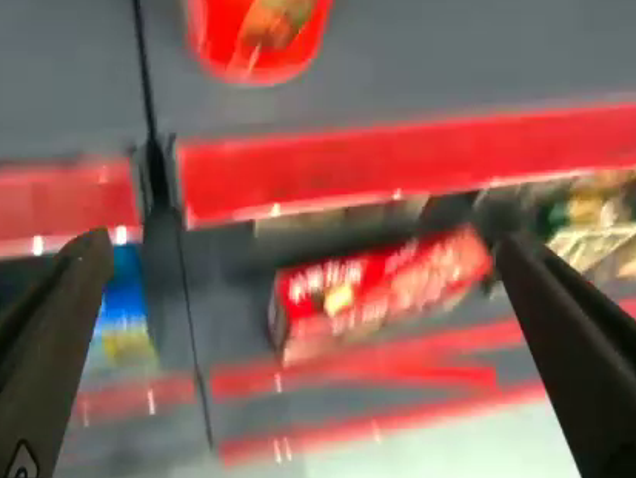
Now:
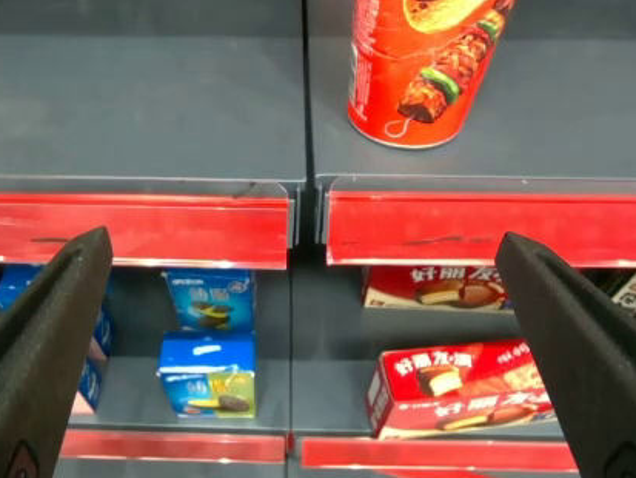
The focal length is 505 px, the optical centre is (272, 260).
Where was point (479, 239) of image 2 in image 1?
[346, 180]
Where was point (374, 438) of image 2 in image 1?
[279, 363]
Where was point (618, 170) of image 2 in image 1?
[477, 90]
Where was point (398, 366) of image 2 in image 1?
[291, 293]
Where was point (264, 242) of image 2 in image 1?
[114, 210]
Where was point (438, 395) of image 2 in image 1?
[332, 315]
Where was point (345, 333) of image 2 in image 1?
[240, 256]
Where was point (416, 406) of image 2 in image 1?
[313, 327]
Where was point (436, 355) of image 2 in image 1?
[327, 275]
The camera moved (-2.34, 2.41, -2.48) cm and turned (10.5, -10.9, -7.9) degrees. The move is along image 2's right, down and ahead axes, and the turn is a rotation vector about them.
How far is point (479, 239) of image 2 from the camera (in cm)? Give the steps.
In image 1: (346, 180)
Lens distortion: small
Corrected for the turn = (346, 180) rotated by (-10.5, 10.9, 7.9) degrees = (451, 290)
Shift in y = 290 - 239 = 51 px
Pixels from centre = 290 - 260 = 30 px
Depth = (focal length × move down - pixels from centre × move ahead) / shift = (505 × 2.41 - 30 × (-2.48)) / 51 = (1217.05 - (-74.4)) / 51 = 1291.45 / 51 = 25.3 cm
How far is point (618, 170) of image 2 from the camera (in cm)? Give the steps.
In image 1: (477, 90)
Lens distortion: small
Corrected for the turn = (477, 90) rotated by (-10.5, 10.9, 7.9) degrees = (606, 214)
Shift in y = 214 - 170 = 44 px
Pixels from centre = 214 - 260 = -46 px
Depth = (focal length × move down - pixels from centre × move ahead) / shift = (505 × 2.41 - (-46) × (-2.48)) / 44 = (1217.05 - 114.08) / 44 = 1102.97 / 44 = 25.1 cm
